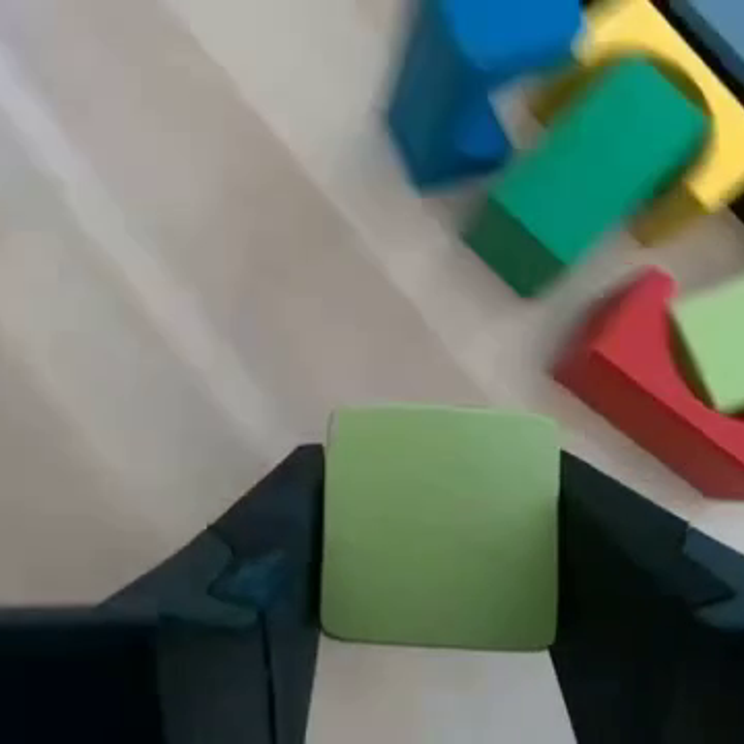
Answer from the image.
Q1. Listing them left to right as the camera sees them, which should I name first, the red block at pixel column 742, row 455 or the blue block at pixel column 482, row 42?
A1. the blue block

Q2. Suppose the photo is turned upside down. Does the blue block at pixel column 482, row 42 end up nearer the bottom than the red block at pixel column 742, row 455?
A2. yes

Q3. If this photo were converted to a disparity image with closer points shown lighter, which would be lighter, the green block at pixel column 441, row 474 or the blue block at pixel column 482, row 42?
A3. the green block

Q4. After rotating the image 180 degrees, is the blue block at pixel column 482, row 42 on the left or right of the red block at pixel column 742, row 455?
A4. right

Q5. By the rule that equal-sized things look smaller with distance, which of two equal-sized objects at these positions would seem smallest, the blue block at pixel column 482, row 42 or the green block at pixel column 441, row 474?
A5. the blue block

